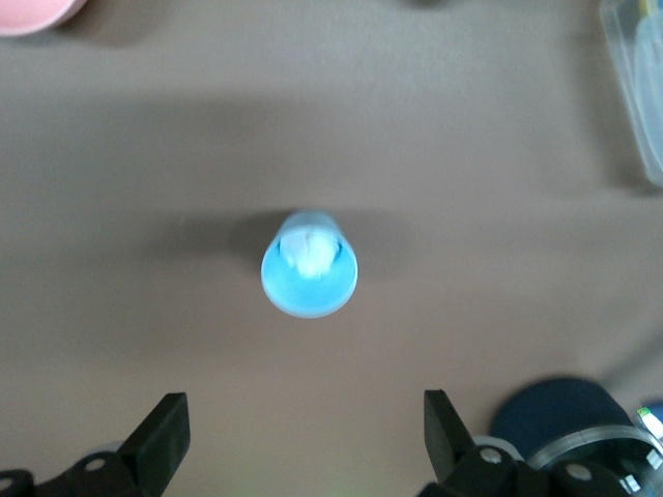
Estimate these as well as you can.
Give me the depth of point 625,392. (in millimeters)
Roughly 494 millimeters from the viewpoint.
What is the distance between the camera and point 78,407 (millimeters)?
Somewhere near 468 millimeters.
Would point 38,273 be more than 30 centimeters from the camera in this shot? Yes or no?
yes
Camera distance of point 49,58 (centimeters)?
About 32.3 centimeters.
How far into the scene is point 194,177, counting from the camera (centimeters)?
Point 194,177 sits about 36.5 centimeters away.
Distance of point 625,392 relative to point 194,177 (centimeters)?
Approximately 56.2 centimeters.
